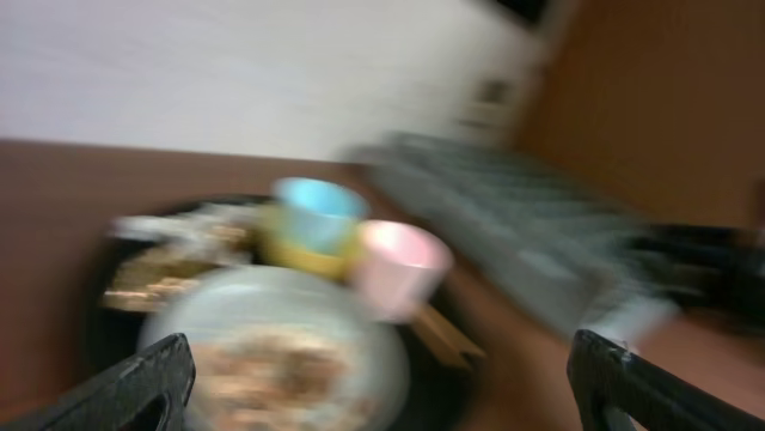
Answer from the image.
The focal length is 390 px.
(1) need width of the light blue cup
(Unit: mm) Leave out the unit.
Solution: 79
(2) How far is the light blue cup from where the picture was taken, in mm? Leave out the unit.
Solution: 384
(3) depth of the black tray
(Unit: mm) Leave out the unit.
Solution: 355
